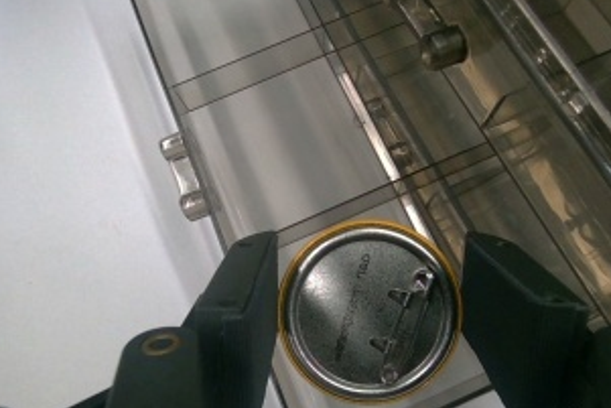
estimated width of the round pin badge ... 3 cm.
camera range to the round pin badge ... 9 cm.
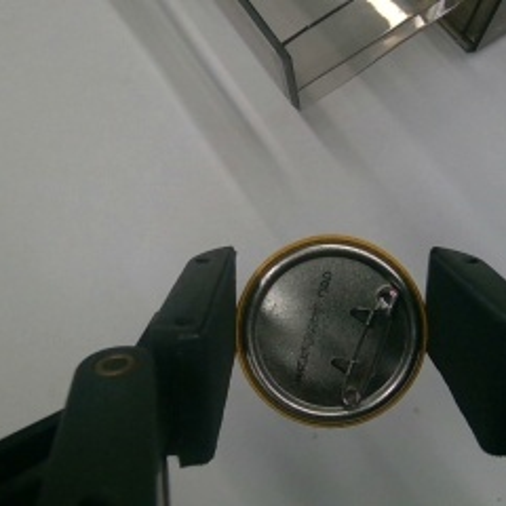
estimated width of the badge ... 4 cm.
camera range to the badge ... 9 cm.
